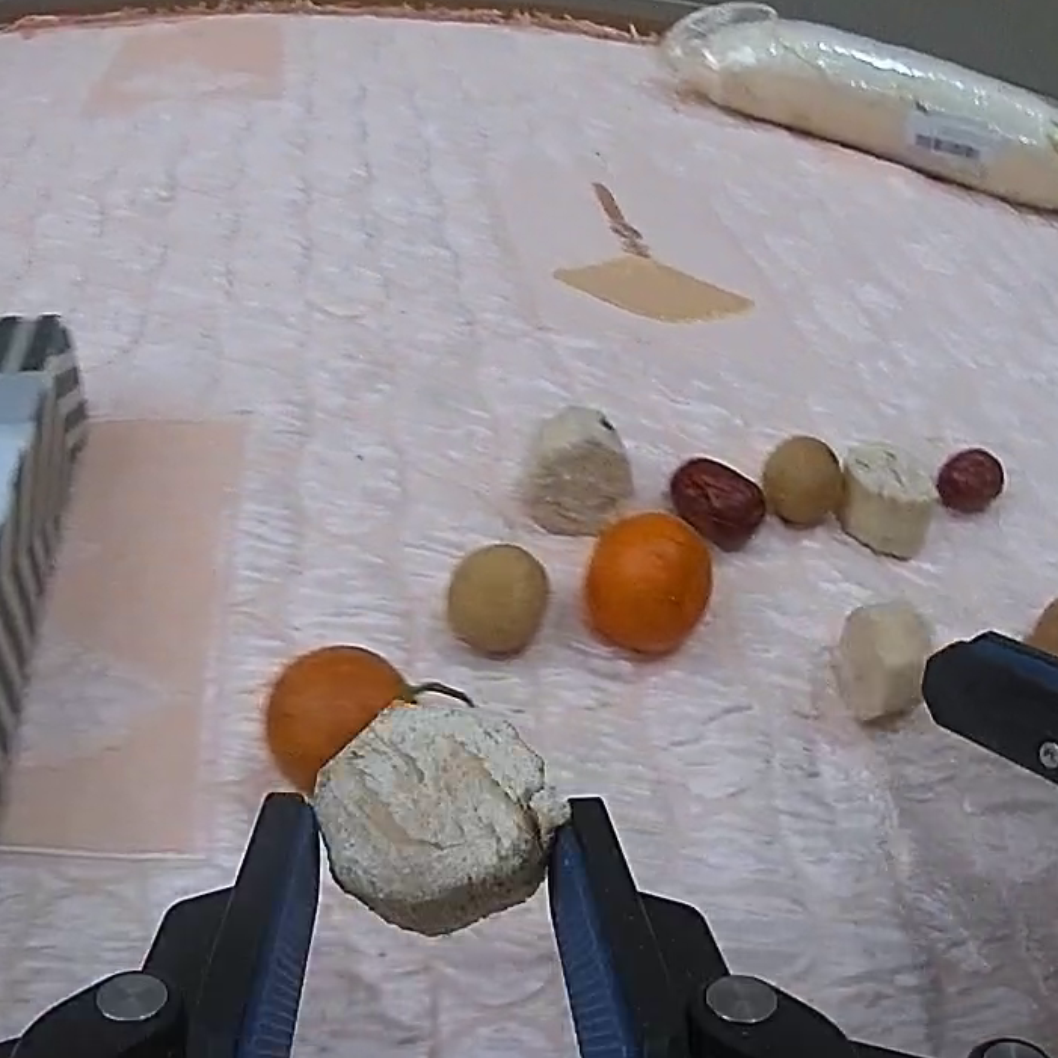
Stretching a string straight from the camera to each, which of the pale beige chunk or the orange at (329, 705) needs more string? -> the orange
After exchanging the positions of the orange at (329, 705) and the pale beige chunk, would the camera see the pale beige chunk as the more distant of the two? -> yes
